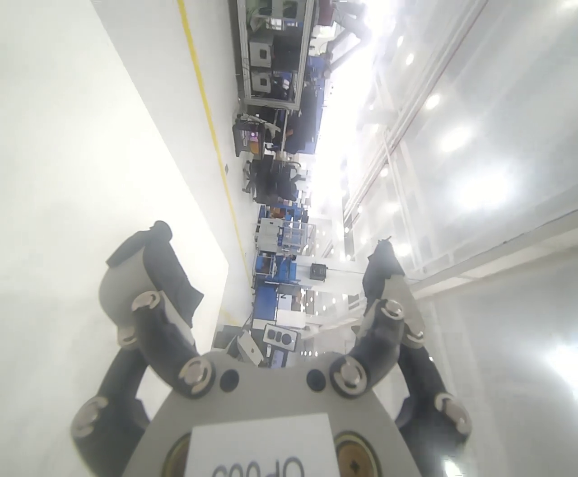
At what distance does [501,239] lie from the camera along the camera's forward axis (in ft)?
11.41

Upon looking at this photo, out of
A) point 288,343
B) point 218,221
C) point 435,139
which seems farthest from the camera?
point 435,139

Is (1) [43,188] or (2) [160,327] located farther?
(1) [43,188]

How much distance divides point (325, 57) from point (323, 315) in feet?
21.83

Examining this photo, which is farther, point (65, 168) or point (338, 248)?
point (338, 248)

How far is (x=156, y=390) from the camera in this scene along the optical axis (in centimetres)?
42.2

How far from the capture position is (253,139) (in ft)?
10.34

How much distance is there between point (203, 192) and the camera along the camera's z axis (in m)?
2.18

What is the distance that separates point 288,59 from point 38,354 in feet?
11.60

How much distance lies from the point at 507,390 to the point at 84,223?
16.811 feet

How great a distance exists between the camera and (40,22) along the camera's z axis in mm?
175

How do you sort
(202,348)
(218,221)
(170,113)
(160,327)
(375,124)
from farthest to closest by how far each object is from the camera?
(375,124) > (218,221) > (170,113) > (202,348) > (160,327)

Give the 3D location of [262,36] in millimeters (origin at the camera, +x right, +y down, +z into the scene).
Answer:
(-195, -2462, 2479)

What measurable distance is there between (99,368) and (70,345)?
0.07 metres

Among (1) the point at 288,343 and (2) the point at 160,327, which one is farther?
(1) the point at 288,343

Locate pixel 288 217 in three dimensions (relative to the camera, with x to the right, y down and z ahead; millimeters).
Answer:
(345, -633, 6397)

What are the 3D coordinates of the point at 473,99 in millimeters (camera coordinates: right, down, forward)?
(3847, -2706, 3978)

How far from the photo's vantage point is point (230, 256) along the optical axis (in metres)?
3.58

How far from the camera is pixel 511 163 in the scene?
337.8cm

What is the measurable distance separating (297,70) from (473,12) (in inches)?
157.99

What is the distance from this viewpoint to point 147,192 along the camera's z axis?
0.34 metres

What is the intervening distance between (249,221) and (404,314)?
4.77 metres

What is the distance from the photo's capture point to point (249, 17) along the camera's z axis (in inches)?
91.65
